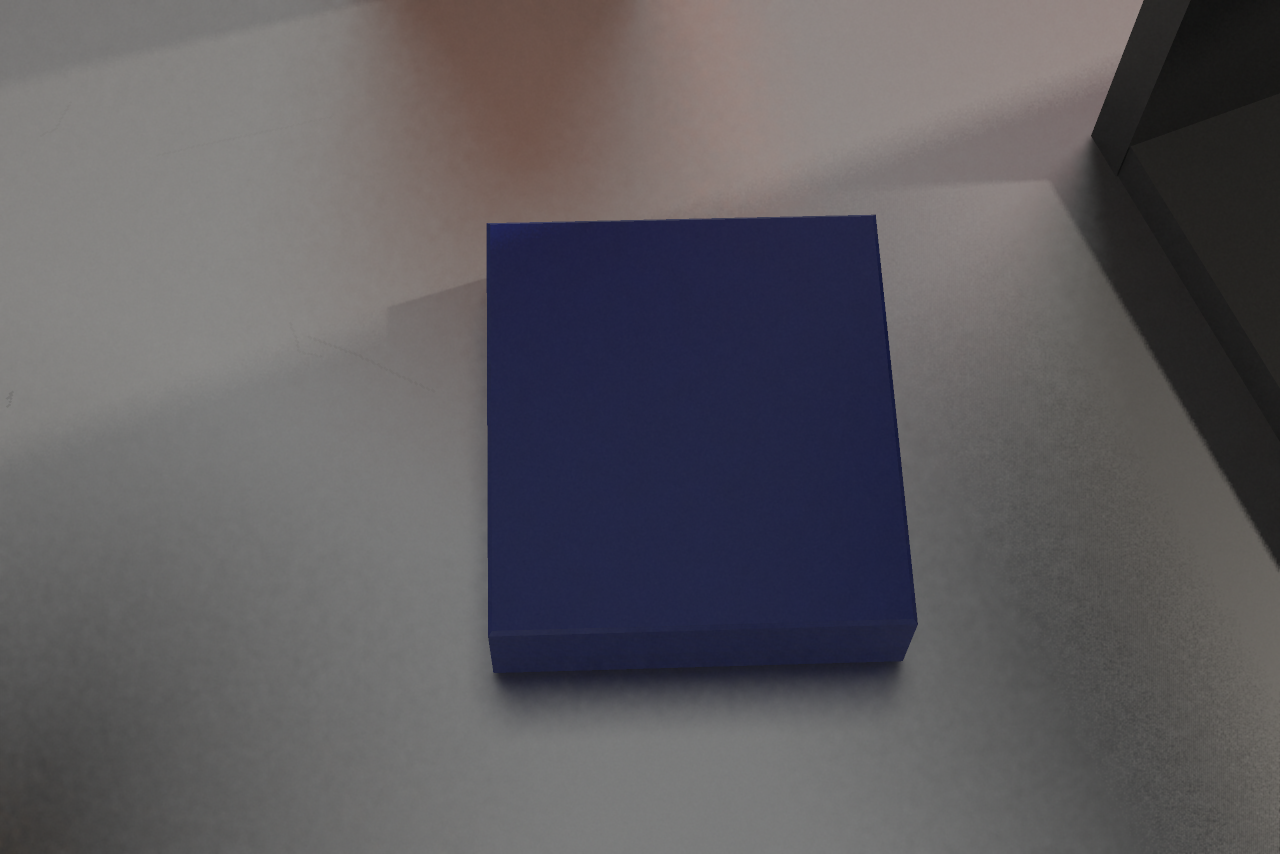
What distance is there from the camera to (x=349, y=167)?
1.420 ft

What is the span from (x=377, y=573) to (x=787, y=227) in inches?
4.21

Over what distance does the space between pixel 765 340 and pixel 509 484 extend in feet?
0.191

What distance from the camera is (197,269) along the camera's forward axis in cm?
42.1

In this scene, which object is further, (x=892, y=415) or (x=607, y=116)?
(x=607, y=116)

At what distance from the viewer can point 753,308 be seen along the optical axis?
1.293 feet

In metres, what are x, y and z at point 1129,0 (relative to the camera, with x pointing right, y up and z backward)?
(0.112, 0.097, -0.456)

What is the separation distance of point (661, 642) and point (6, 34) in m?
0.208

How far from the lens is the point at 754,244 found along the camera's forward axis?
0.401 m

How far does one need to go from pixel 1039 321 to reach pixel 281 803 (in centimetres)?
18.3

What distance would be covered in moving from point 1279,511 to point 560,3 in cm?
19.2

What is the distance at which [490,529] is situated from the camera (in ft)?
1.223

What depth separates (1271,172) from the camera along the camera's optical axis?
1.387ft

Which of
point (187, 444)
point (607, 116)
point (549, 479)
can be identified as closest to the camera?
point (549, 479)

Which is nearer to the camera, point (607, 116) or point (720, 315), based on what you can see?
point (720, 315)

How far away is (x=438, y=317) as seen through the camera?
41.7 cm

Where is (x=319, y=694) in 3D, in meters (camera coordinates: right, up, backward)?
(-0.061, -0.051, -0.381)

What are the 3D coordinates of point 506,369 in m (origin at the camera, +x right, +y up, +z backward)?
(-0.026, 0.011, -0.387)

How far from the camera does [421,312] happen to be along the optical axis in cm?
41.8

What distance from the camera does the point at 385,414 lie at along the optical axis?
40.7 centimetres

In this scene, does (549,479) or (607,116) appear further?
(607,116)

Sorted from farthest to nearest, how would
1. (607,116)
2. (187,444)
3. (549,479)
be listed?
(607,116)
(187,444)
(549,479)

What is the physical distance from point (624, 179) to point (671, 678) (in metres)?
0.113
